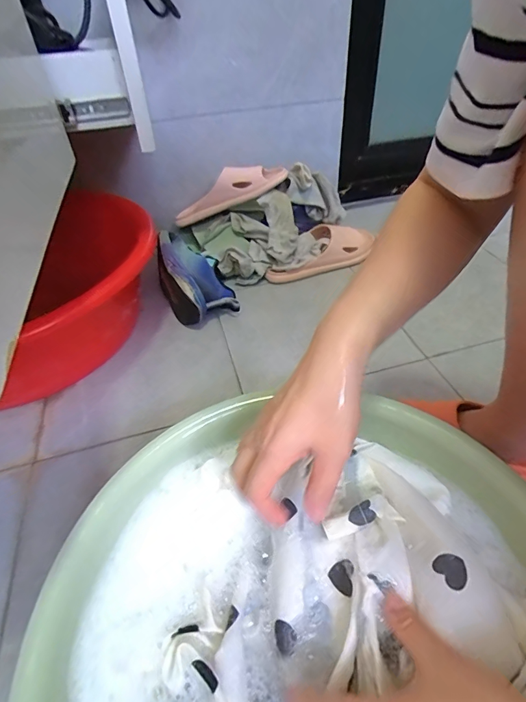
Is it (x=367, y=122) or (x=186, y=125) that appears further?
(x=367, y=122)

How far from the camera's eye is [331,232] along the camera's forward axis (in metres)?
0.811

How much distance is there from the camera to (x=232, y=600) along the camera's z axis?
0.311 metres

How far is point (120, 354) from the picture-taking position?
0.664 metres

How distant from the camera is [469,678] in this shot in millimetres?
220

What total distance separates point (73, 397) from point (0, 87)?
40.6cm

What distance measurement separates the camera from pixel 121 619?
11.73 inches

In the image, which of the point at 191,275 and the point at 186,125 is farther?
the point at 186,125

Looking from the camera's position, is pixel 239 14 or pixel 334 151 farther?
pixel 334 151

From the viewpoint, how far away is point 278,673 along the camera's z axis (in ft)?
0.912

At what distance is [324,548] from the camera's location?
314 mm

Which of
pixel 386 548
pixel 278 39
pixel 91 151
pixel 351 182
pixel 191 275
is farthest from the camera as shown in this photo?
pixel 351 182

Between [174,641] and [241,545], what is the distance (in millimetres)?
84

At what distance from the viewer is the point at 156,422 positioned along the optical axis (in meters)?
0.562

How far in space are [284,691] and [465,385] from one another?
0.480 meters

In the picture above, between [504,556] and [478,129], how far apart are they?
0.326m

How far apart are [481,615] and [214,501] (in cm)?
22.1

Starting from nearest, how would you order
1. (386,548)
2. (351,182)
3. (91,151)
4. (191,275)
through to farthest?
(386,548), (91,151), (191,275), (351,182)

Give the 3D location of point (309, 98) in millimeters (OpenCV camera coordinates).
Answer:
(102, -555, 858)

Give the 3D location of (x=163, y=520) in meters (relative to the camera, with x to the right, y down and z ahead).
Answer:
(-0.090, 0.153, 0.353)

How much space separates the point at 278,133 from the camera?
0.891 meters

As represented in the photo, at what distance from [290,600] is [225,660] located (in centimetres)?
6.0

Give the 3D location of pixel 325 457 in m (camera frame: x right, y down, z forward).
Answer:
(0.043, 0.073, 0.269)
